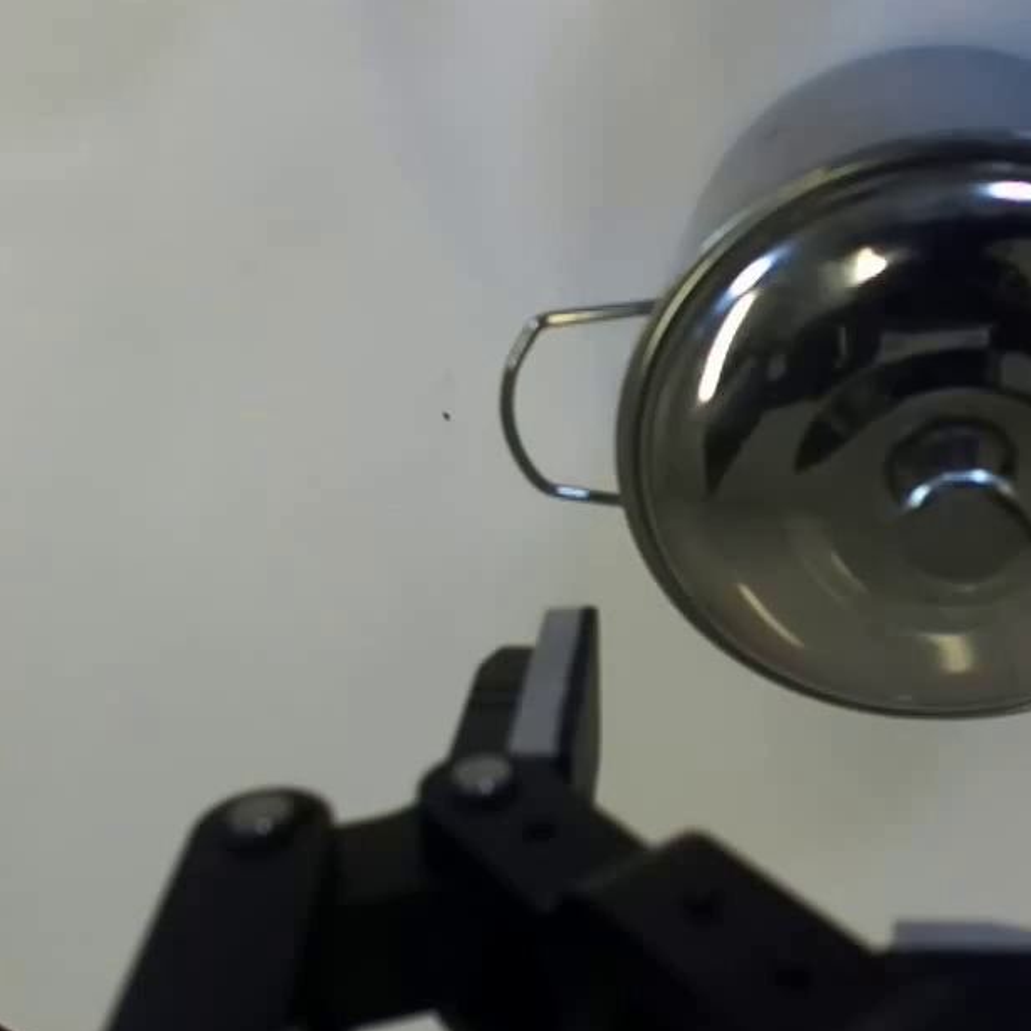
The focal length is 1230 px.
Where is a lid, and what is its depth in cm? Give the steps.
Pixel: (964, 635)
Opposite edges: (898, 716), (1027, 142)
Span in the image = sqrt((1027 - 898)^2 + (716 - 142)^2) = 588 px
Real span ≈ 8.4 cm
Depth = focal length * real span / span in the image = 1230 * 8.4 / 588 = 17.6 cm
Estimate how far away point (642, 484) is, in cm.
17.5
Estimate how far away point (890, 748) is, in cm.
29.9
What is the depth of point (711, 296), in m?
0.16
